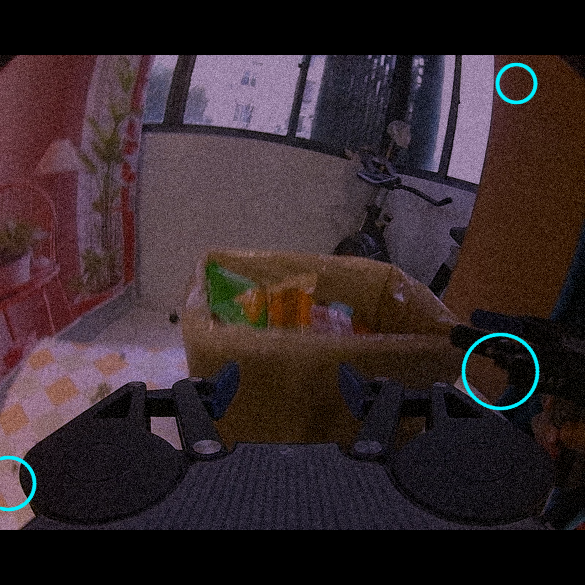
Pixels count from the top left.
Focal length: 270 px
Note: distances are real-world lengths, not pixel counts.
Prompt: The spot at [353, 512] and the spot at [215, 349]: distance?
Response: About 15.2 centimetres.

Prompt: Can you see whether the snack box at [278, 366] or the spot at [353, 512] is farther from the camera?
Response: The snack box at [278, 366].

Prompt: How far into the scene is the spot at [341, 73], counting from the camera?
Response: About 134.8 centimetres.

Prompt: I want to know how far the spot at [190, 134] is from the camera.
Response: About 120.1 centimetres.

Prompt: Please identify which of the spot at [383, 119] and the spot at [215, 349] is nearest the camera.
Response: The spot at [215, 349].

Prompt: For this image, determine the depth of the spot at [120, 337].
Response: About 114.3 centimetres.

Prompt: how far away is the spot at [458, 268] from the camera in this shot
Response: About 58.5 centimetres.

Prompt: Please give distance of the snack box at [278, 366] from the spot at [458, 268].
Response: About 60.4 centimetres.

